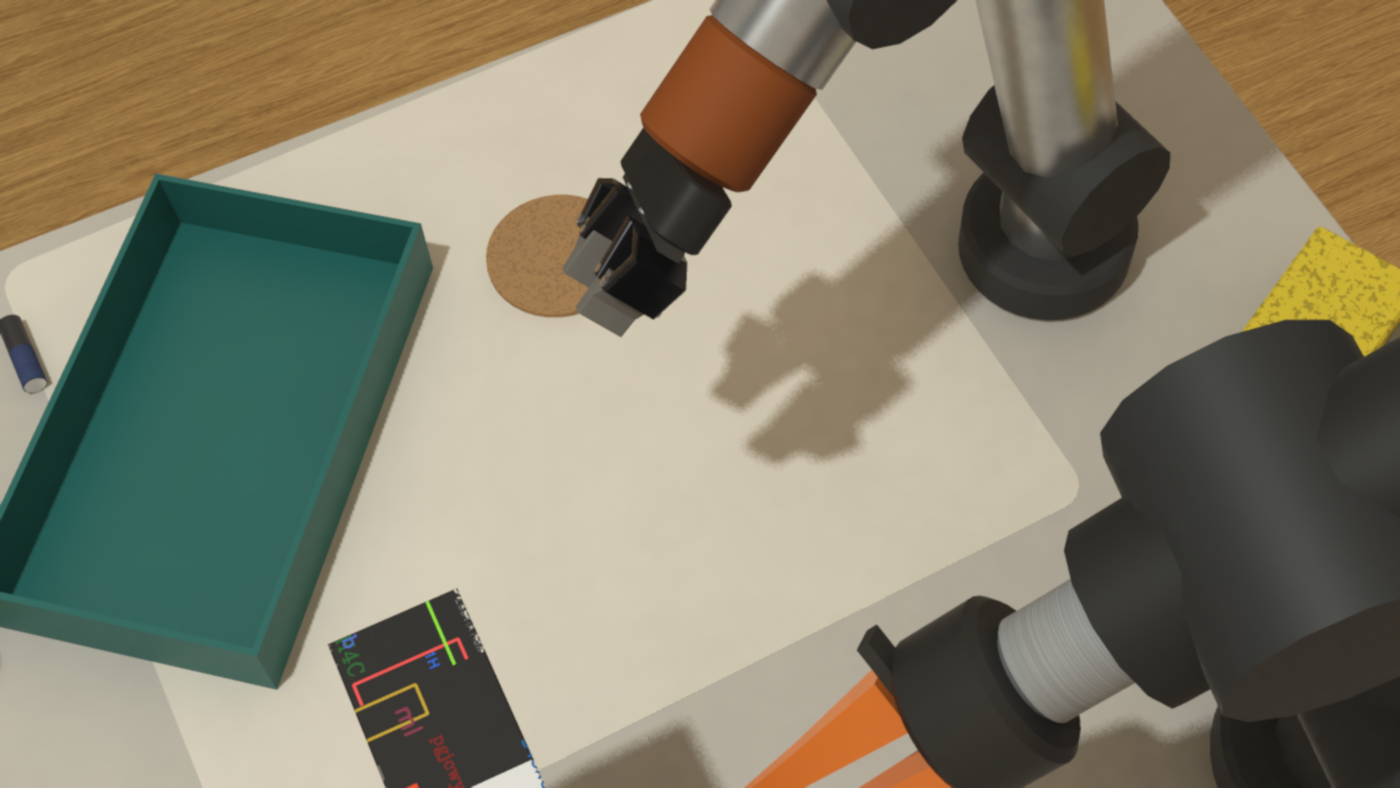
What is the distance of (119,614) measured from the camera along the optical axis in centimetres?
106.0

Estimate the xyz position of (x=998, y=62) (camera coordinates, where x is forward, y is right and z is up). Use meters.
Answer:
(0.947, 0.146, 0.163)

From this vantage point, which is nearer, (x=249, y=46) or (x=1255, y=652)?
(x=1255, y=652)

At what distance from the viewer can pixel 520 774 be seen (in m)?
0.711

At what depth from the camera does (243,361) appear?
44.79 inches

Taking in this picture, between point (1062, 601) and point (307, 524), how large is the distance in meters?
0.470

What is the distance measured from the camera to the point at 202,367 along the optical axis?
1136mm

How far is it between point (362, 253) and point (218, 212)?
3.56 inches

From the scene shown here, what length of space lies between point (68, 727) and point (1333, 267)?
749 millimetres

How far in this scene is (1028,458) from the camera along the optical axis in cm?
109.3

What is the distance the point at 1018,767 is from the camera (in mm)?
720

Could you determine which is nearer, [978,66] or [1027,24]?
[1027,24]

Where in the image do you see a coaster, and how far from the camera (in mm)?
(537, 256), 1167 mm

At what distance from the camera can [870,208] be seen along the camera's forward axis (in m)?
1.181

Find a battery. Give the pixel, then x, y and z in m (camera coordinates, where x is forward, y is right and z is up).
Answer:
(22, 354), at (1.132, -0.397, 0.023)

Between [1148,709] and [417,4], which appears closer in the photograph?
[1148,709]

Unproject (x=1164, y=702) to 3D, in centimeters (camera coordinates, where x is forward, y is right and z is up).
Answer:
(69.6, 16.8, -11.1)

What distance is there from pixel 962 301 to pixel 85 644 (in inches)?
21.07

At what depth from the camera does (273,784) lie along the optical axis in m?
1.012
